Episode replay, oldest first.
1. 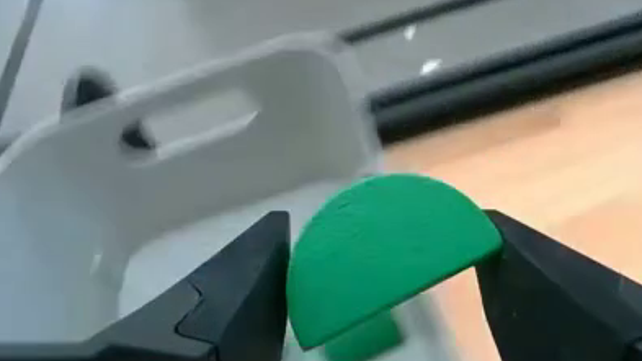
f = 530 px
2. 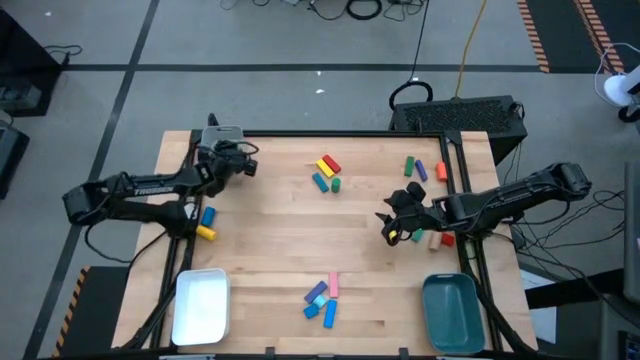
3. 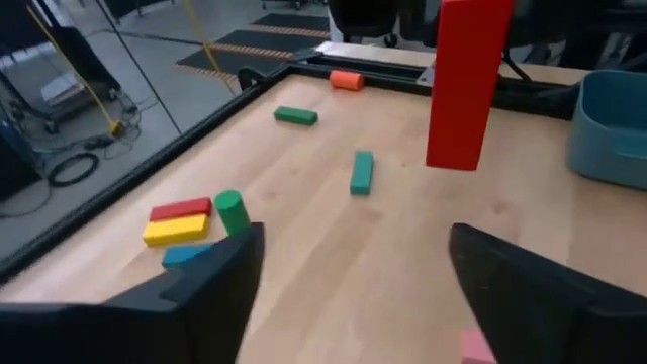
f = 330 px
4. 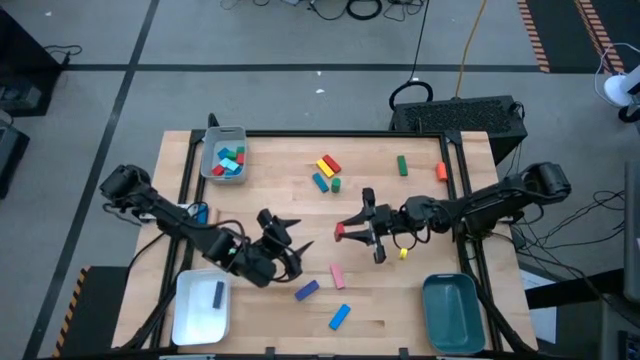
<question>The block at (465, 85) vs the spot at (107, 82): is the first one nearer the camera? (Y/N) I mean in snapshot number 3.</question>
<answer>Y</answer>
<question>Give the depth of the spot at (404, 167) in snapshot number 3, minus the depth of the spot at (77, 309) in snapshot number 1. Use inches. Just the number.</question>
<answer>9.4</answer>
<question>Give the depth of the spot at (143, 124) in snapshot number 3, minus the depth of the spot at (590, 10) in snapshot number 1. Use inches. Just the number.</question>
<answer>39.1</answer>
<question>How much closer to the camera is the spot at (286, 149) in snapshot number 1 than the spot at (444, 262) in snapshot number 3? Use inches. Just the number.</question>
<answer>3.9</answer>
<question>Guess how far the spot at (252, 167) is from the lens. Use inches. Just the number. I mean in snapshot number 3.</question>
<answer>19.2</answer>
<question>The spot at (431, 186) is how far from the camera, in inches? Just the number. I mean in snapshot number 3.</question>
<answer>16.3</answer>
